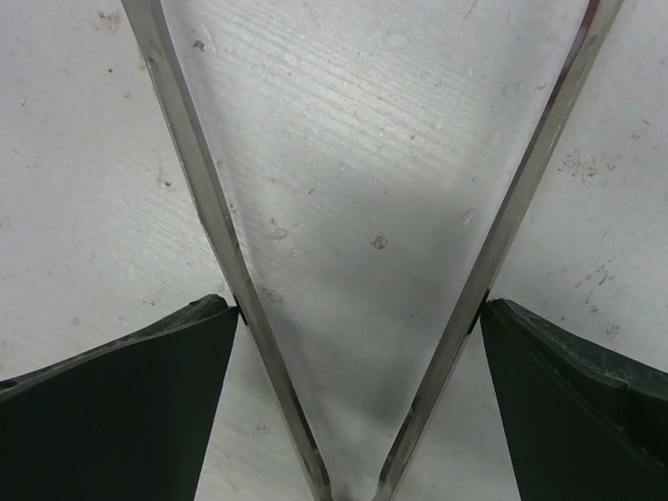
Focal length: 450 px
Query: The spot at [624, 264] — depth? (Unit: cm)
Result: 15.4 cm.
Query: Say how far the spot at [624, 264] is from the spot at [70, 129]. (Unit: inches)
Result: 8.2 in.
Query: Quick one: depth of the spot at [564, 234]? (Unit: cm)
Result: 15.6 cm.
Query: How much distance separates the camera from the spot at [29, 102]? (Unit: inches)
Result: 6.8 in.
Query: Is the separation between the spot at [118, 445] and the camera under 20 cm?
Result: Yes.
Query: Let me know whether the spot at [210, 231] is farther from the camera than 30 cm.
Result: No.
